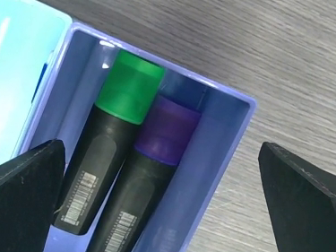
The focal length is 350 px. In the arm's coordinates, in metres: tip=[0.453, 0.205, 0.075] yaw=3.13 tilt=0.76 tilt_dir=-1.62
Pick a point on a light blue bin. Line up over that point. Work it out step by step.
Light blue bin: pixel (12, 10)
Going straight down, the gripper lands at: (158, 141)
Offset right in the picture ≈ -0.078 m
Offset up in the picture ≈ 0.065 m
Picture right, in the arm's axes = (cos(yaw), sin(yaw)) = (cos(3.13), sin(3.13)) = (-1.000, 0.012)
Picture up, in the arm's axes = (-sin(yaw), cos(yaw)) = (-0.012, -1.000)
Move = offset right × picture right + offset up × picture up = -0.078 × (-1.000, 0.012) + 0.065 × (-0.012, -1.000) = (0.077, -0.066) m
New position = tip + move = (0.453, 0.205) + (0.077, -0.066) = (0.530, 0.139) m
Distance to move = √(0.077² + (-0.066)²) = 0.101 m
Already lined up (within 0.02 m)? 0.101 ≥ 0.02, so no
